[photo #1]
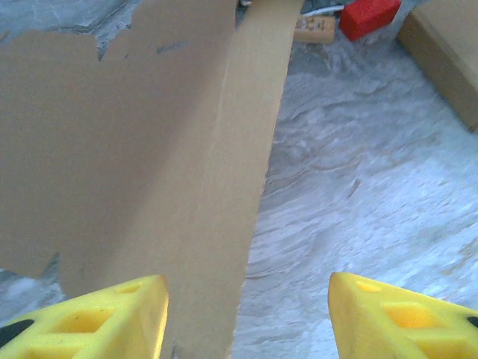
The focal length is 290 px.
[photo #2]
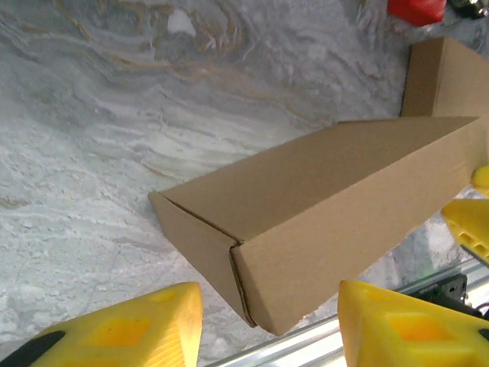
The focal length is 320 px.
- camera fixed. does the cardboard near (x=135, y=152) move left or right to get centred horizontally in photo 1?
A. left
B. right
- B
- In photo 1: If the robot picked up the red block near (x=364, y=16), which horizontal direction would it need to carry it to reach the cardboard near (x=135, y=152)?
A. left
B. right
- A
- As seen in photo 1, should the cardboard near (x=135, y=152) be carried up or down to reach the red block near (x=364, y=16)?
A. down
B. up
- B
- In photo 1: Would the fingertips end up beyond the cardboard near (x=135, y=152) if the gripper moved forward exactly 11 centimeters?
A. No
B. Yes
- A
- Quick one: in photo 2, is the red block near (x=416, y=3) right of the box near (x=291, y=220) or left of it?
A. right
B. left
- A
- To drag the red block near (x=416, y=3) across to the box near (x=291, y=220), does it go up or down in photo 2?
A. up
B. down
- B
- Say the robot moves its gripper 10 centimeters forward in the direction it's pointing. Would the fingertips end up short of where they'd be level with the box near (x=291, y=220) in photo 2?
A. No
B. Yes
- A
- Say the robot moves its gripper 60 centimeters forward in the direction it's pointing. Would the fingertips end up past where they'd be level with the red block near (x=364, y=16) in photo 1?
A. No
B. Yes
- B
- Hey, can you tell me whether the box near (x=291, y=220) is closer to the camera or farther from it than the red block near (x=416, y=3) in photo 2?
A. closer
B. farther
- A
